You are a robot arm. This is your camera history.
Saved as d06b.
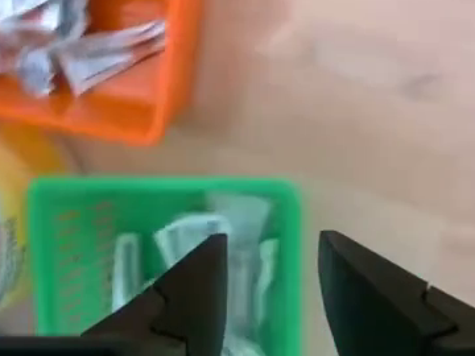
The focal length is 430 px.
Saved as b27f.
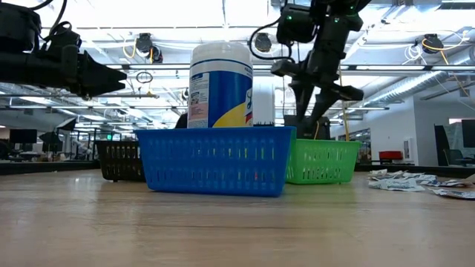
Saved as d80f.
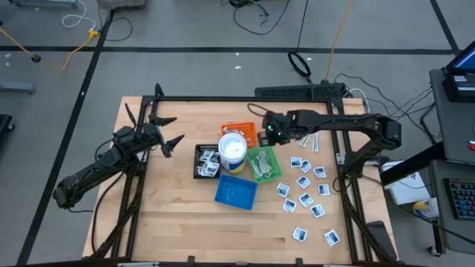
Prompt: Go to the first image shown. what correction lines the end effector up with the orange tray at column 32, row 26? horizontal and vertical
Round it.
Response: 11 centimeters to the left, then 5 centimeters up

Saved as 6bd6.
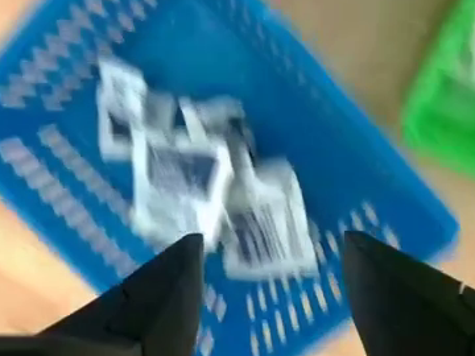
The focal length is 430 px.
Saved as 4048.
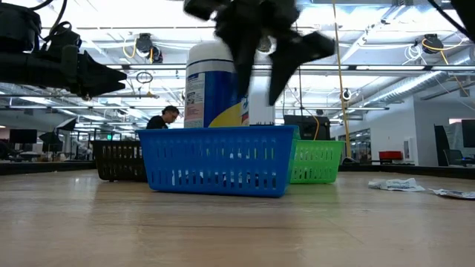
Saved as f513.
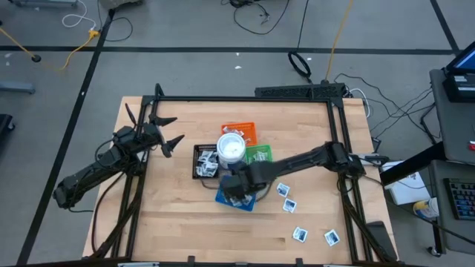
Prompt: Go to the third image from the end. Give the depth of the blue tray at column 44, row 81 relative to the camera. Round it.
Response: 16 centimeters

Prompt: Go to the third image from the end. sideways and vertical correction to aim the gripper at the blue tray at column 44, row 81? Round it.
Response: 8 centimeters to the left, then 3 centimeters up

